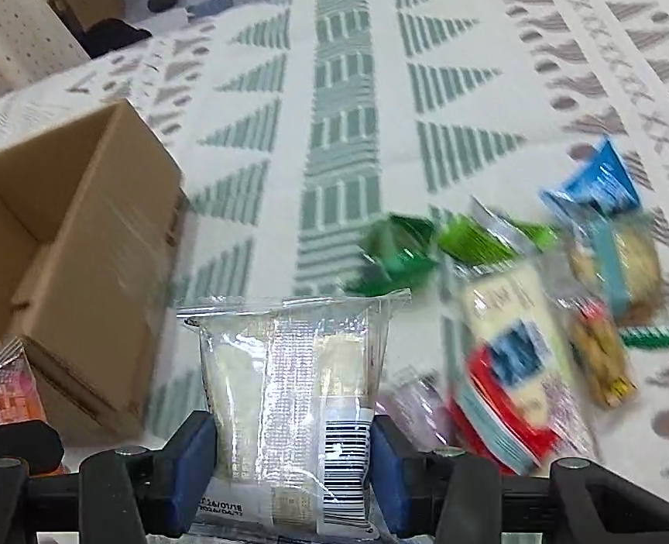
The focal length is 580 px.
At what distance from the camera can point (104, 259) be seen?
0.929 feet

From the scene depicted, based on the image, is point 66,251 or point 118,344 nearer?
point 66,251

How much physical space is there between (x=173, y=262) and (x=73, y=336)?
5.14 inches

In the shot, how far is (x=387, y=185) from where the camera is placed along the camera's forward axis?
0.367 metres

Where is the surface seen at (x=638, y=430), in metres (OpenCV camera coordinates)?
(0.137, 0.069, 0.226)

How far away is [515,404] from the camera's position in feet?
0.760

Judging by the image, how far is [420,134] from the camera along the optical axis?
0.387m

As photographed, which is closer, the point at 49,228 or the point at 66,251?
the point at 66,251

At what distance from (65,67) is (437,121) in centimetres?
81.9

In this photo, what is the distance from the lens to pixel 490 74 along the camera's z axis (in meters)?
0.410

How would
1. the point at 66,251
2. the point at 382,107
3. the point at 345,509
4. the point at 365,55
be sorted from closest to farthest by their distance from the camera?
the point at 345,509, the point at 66,251, the point at 382,107, the point at 365,55

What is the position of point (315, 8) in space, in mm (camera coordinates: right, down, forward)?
(-16, -274, 557)

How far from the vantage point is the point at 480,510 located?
0.075 metres

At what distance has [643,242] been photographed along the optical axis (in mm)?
262

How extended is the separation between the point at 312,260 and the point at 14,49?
0.832 metres

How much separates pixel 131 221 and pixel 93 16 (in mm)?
1913

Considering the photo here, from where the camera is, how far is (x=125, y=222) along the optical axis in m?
0.309

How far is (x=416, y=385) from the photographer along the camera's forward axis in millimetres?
250

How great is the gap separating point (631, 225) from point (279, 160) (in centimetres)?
25.0

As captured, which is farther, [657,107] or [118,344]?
[657,107]

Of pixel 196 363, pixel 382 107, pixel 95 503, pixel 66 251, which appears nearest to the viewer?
pixel 95 503

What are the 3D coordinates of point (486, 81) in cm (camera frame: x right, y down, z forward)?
(11.5, -14.2, 40.5)

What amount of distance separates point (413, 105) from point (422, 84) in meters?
0.027
